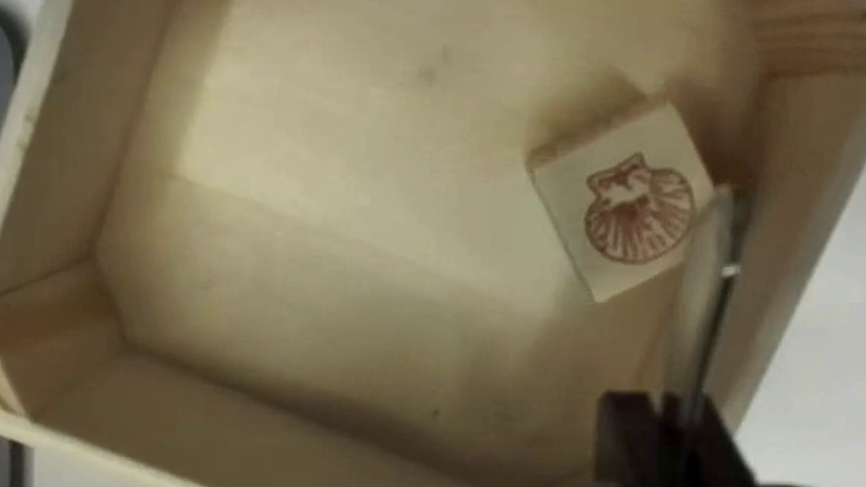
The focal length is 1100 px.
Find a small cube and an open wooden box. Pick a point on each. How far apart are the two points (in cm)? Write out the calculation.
Small cube: pixel (630, 212), depth ≈ 20.9 cm
Open wooden box: pixel (161, 468), depth ≈ 19.7 cm
Offset across the image ≈ 9.8 cm
Depth offset = 20.9 - 19.7 = 1.2 cm
Straight-line distance = √(offset across the image² + depth offset²) = √(9.8² + 1.2²) = 9.9 cm
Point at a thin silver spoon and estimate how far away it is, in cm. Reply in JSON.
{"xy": [704, 310], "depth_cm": 15.7}
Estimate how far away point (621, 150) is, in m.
0.207
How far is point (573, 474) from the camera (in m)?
0.249
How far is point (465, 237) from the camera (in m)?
0.237
